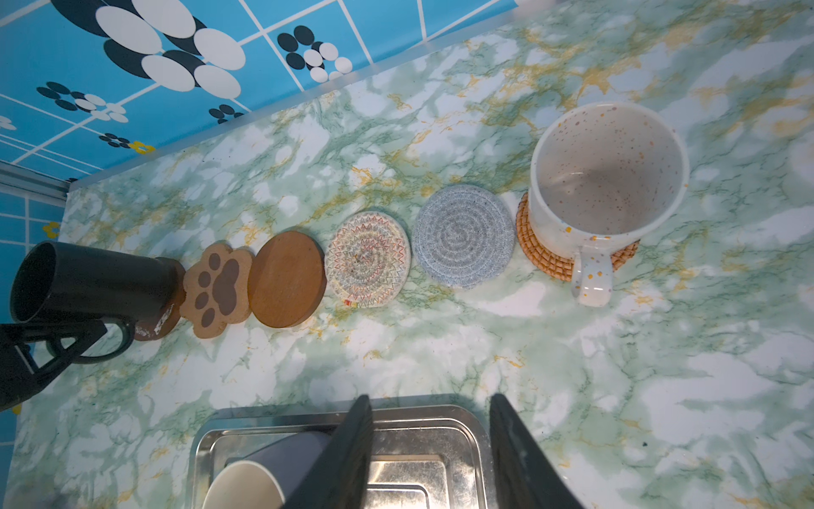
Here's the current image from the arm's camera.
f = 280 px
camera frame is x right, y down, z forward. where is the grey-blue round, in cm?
(4.5, -1.3, 29.8)
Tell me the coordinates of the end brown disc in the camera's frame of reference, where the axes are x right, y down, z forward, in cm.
(-36.2, 9.7, 38.5)
